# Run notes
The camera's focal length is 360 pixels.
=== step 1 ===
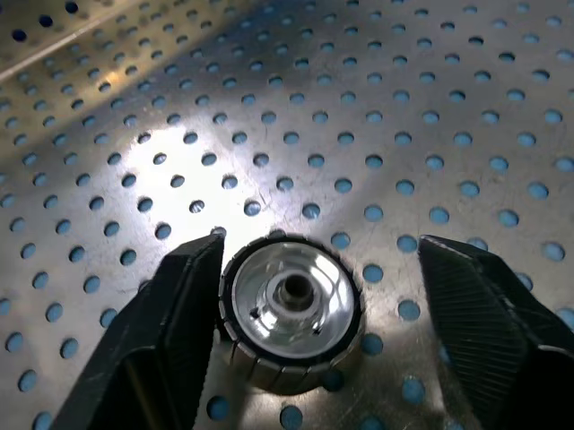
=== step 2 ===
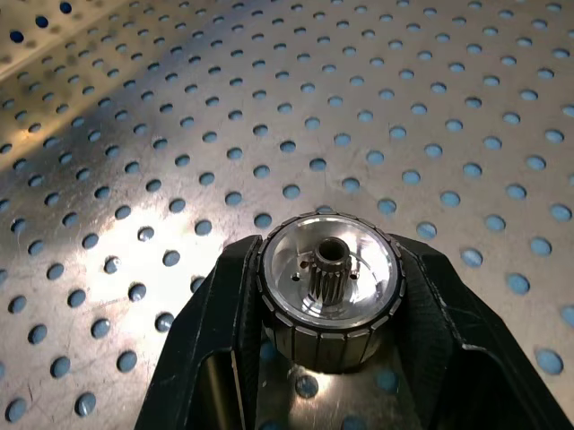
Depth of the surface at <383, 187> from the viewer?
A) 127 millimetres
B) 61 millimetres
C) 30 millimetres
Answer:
A
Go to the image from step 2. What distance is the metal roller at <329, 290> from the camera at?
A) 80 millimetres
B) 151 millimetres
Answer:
A
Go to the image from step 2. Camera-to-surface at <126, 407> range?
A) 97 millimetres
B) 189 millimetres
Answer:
A
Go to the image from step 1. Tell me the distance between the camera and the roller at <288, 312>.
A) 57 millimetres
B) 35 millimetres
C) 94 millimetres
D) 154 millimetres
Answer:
C
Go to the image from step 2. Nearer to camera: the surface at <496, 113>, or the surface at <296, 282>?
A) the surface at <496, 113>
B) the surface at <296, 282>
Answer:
B
